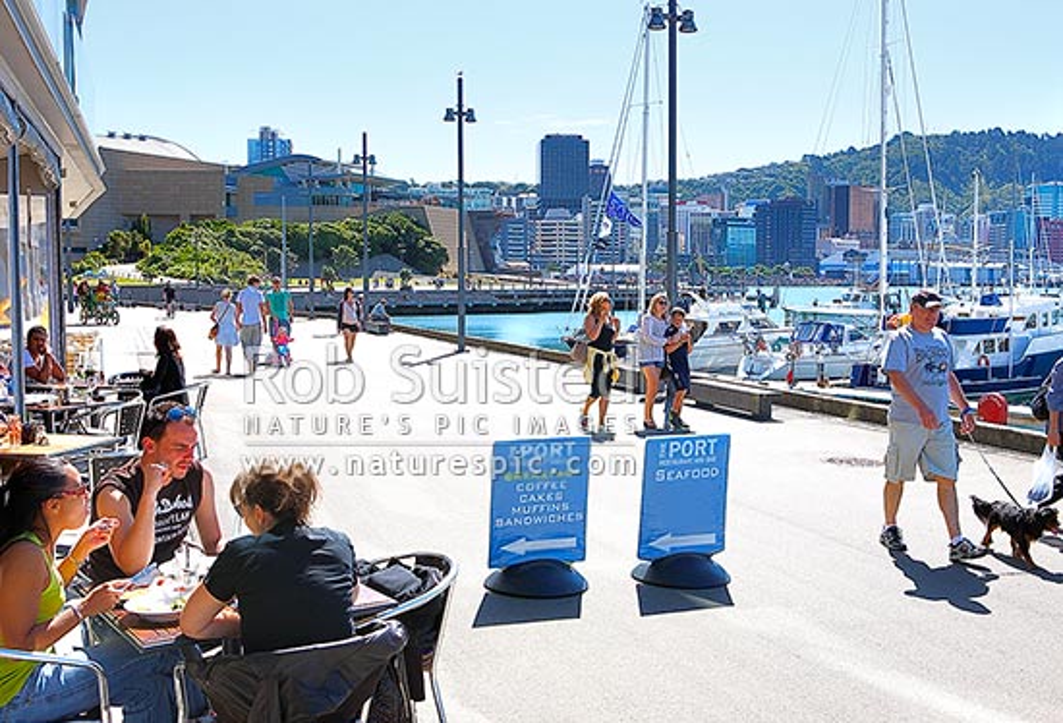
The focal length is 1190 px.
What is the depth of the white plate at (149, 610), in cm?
435.4
